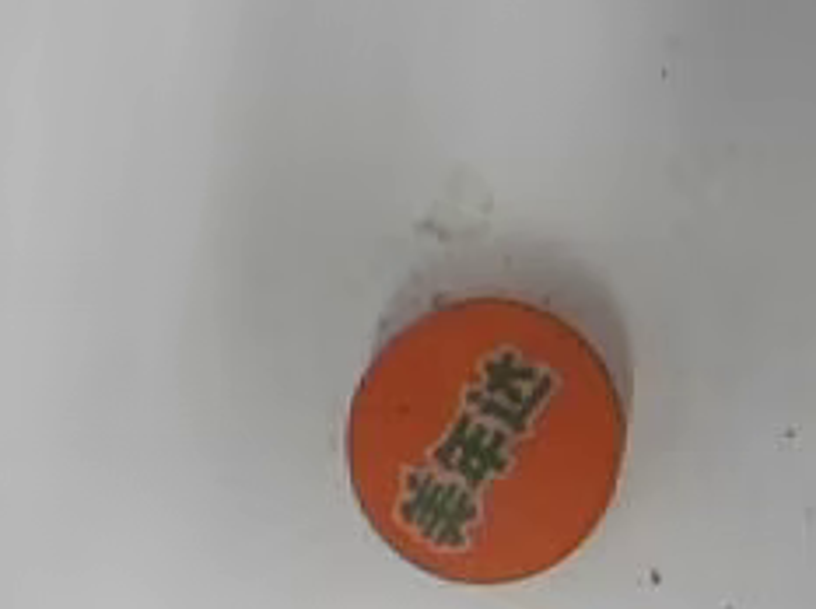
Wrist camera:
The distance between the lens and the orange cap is 16 cm.
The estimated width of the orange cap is 3 cm.
